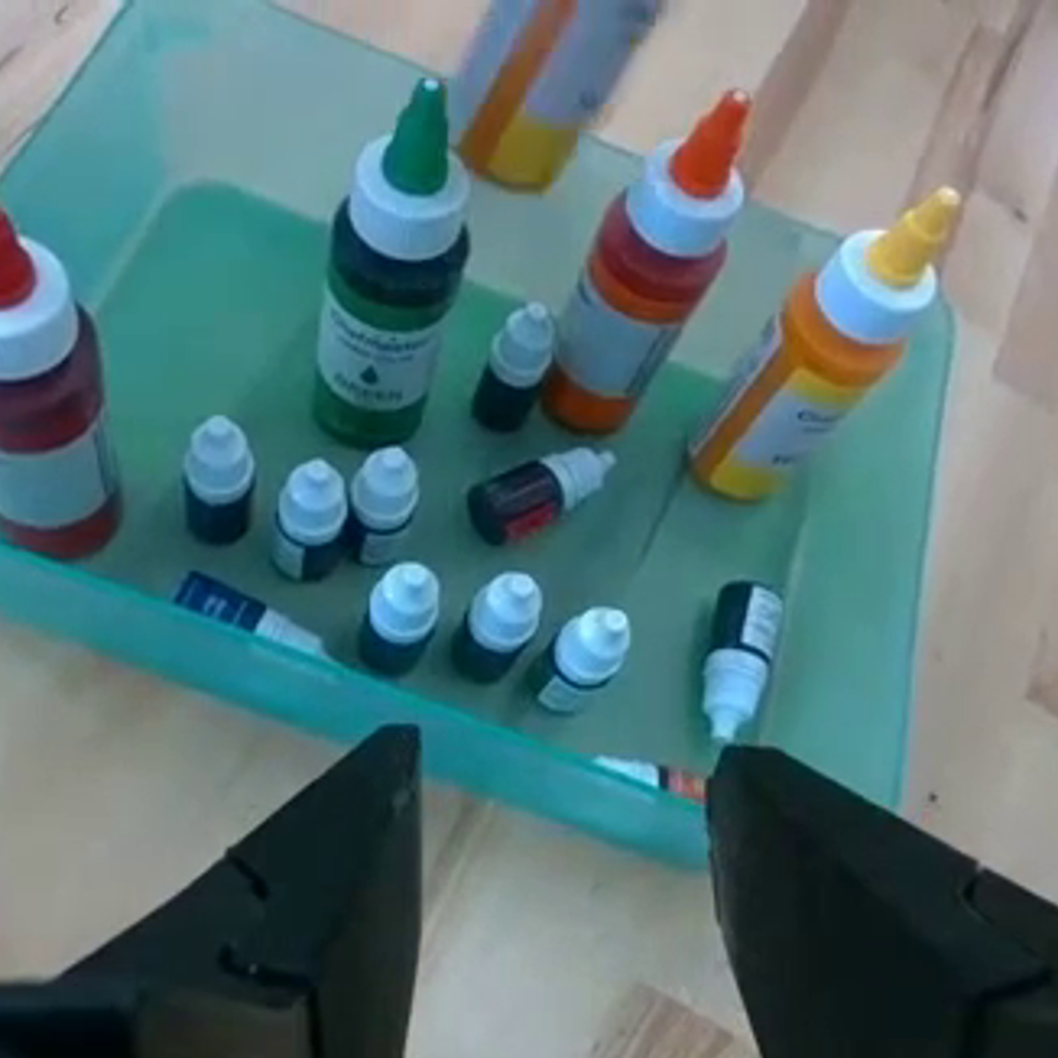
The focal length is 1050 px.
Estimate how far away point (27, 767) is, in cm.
26.4
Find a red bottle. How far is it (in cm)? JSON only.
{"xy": [21, 371], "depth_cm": 21.2}
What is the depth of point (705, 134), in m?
0.25
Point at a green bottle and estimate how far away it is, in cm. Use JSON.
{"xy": [391, 283], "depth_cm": 25.6}
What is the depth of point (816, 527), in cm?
34.4
